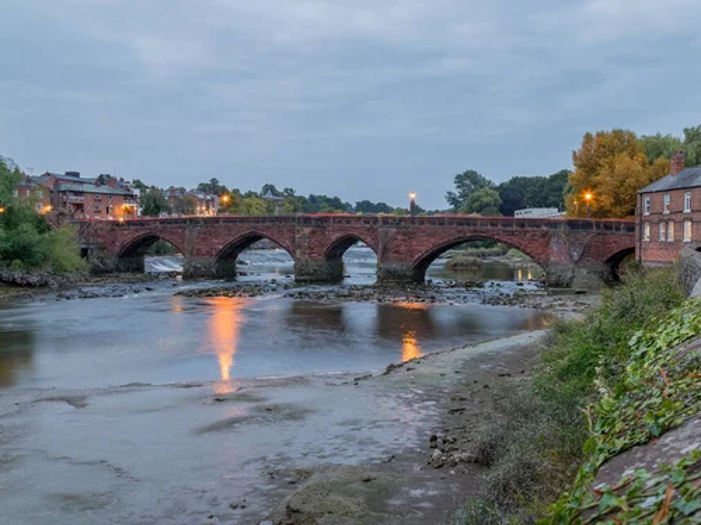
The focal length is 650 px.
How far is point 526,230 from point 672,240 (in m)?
11.6

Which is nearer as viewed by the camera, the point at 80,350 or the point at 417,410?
the point at 417,410

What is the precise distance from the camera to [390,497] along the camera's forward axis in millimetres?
9314

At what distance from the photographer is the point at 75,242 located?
2648 inches

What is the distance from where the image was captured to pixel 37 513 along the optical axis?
9.76 meters

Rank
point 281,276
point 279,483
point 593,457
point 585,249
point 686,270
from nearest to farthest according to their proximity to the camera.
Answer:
point 593,457
point 279,483
point 686,270
point 585,249
point 281,276

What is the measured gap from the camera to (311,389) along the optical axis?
17656mm

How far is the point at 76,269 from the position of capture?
6184 cm

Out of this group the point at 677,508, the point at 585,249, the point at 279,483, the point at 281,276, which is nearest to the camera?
the point at 677,508

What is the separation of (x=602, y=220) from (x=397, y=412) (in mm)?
42444

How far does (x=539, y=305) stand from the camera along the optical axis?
135 feet

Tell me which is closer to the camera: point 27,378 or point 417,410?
point 417,410

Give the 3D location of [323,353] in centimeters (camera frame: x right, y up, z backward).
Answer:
(-109, -365, -2605)

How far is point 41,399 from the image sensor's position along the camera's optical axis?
17.4m

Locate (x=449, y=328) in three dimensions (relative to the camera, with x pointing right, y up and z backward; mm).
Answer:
(5047, -3362, -32938)

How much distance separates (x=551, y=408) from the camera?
10.8 m

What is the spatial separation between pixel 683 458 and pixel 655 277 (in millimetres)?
16837

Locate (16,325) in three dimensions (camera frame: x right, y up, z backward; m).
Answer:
(-17.39, -3.29, -34.41)

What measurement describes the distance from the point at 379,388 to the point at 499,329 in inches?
645

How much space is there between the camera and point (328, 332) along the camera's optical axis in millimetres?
31806

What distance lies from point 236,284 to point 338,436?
47.6 metres

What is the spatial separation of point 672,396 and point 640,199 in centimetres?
5203

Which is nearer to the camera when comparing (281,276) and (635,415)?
(635,415)
